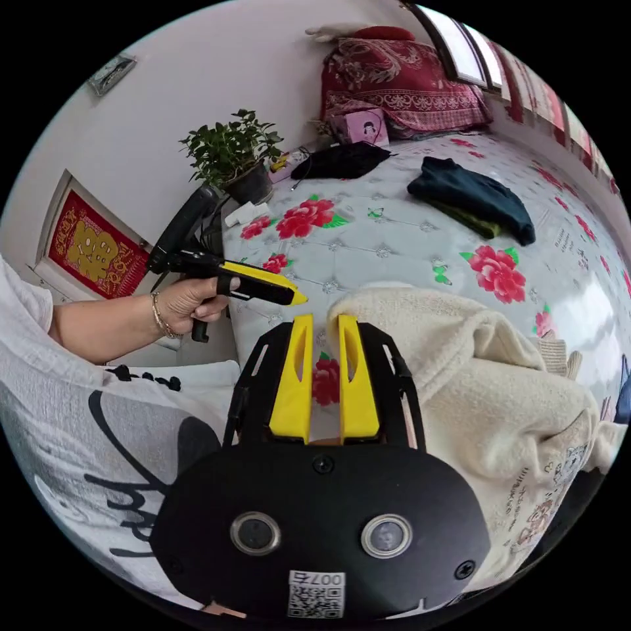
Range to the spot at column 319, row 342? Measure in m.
about 0.319 m
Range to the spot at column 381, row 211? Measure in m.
about 0.405 m
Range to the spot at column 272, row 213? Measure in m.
about 0.582 m
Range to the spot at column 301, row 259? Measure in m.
about 0.425 m
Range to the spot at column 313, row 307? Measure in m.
about 0.357 m
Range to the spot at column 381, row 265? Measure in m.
about 0.345 m
